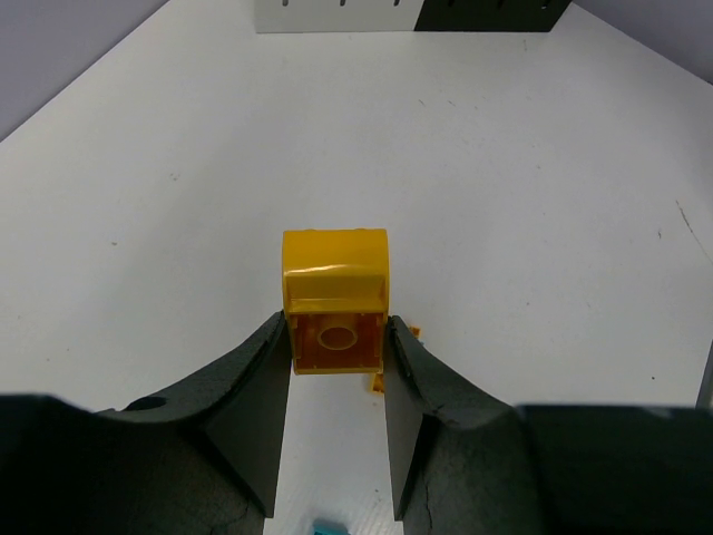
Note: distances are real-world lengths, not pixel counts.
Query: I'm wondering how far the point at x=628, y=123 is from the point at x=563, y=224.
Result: ~189 mm
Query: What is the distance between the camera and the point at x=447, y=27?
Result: 528 mm or so.
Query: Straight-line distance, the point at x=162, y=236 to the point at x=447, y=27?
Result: Roughly 414 mm in a straight line.
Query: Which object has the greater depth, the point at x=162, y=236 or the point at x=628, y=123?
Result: That's the point at x=628, y=123.
